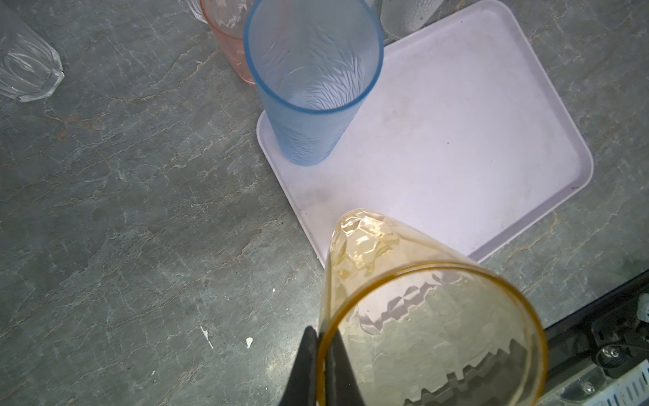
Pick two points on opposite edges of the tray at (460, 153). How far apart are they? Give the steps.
Actual span: about 38.3 cm
Edges: (301, 224), (555, 89)
Span in the image = sqrt((555 - 301)^2 + (224 - 89)^2) = 288 px
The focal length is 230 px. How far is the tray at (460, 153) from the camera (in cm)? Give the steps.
Distance = focal length * actual span / span in the image = 230 * 38.3 / 288 = 30.6 cm
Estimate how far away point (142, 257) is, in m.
0.24
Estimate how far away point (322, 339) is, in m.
0.08
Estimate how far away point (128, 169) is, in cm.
24.9
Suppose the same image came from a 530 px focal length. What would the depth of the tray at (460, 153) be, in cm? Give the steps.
Distance = focal length * actual span / span in the image = 530 * 38.3 / 288 = 70.5 cm
